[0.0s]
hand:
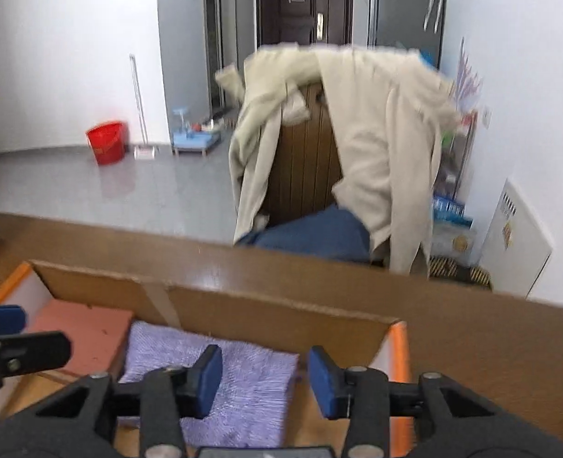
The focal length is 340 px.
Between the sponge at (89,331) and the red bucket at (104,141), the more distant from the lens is the red bucket.
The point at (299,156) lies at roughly 33.2in from the camera.
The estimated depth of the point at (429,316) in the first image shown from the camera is 12.3in.
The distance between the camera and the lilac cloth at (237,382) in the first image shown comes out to 8.8in.
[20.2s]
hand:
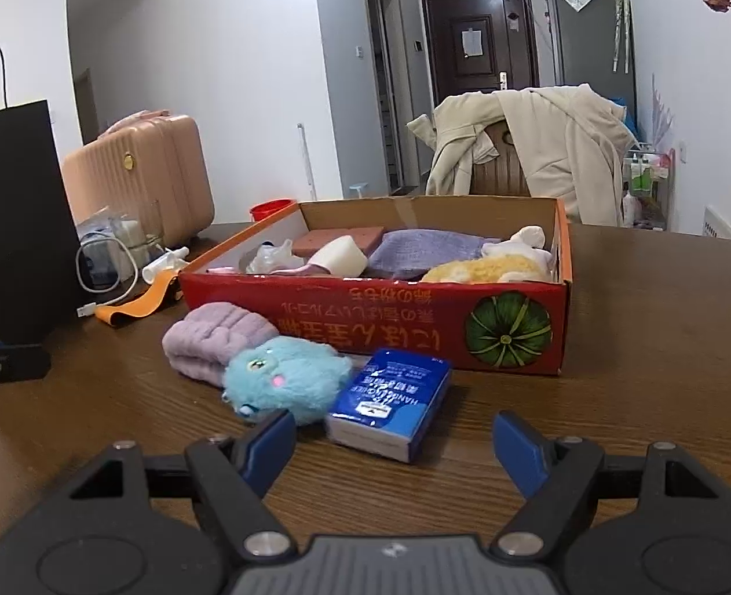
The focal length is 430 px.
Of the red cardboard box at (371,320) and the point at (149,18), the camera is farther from the point at (149,18).
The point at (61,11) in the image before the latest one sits 79.1in from the camera.
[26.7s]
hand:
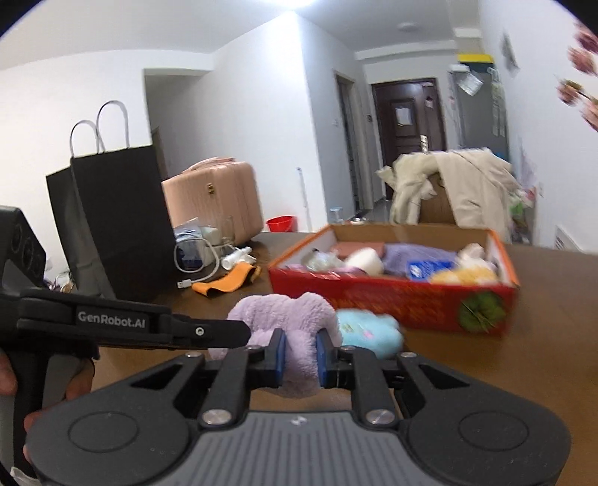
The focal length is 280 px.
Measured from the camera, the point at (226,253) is 26.5in away.
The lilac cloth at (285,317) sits 5.7in from the camera.
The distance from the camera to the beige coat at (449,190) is 37.7in.
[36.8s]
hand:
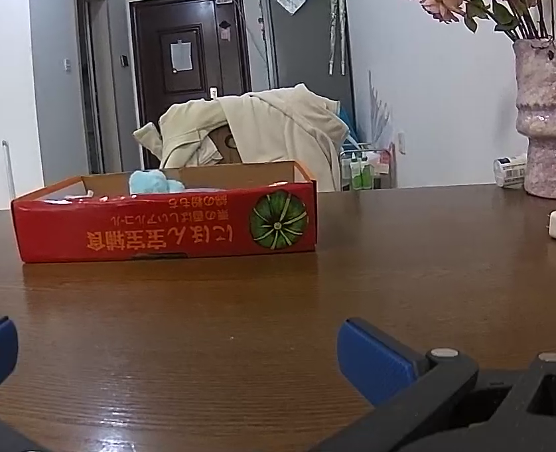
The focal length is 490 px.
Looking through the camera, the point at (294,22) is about 120.8in away.
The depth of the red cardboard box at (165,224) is 19.1in.
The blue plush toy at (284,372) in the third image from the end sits 10.5in from the camera.
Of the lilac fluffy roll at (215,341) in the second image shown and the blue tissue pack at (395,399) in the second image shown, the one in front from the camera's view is the blue tissue pack.
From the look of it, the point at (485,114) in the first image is 50.8in from the camera.
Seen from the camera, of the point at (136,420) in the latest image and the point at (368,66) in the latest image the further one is the point at (368,66) in the latest image.
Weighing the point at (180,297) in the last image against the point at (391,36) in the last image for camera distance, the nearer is the point at (180,297) in the last image.
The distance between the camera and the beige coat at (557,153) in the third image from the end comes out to 37.1in.
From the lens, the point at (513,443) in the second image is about 4.2in away.
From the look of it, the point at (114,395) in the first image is 3.2in from the camera.
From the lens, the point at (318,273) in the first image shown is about 14.3in away.
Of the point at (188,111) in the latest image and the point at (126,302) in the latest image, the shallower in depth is the point at (126,302) in the latest image.
